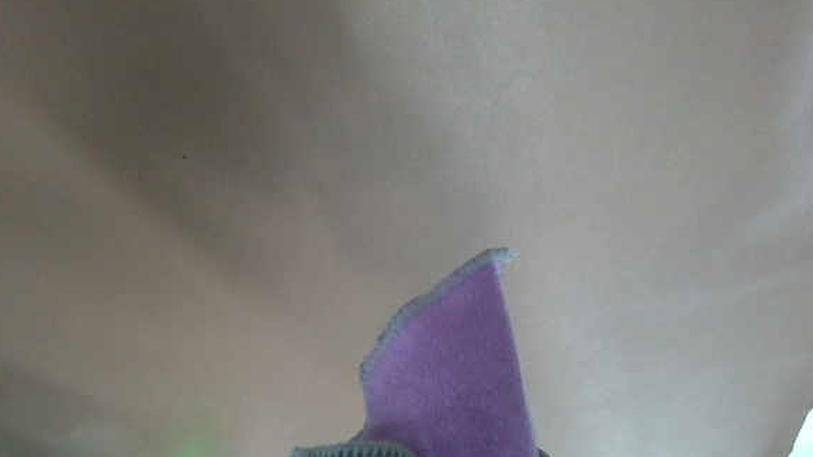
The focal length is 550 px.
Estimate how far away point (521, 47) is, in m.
0.322
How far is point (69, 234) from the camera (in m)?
0.389
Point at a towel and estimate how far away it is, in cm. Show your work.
Position in the image: (442, 378)
Endpoints: (366, 419), (523, 395)
Size in the image = sqrt((523 - 366)^2 + (419 - 395)^2) = 159 px
Actual size: about 5.0 cm
Depth = focal length * actual size / size in the image = 550 * 5.0 / 159 = 17.3 cm
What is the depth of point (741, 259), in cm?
50.8
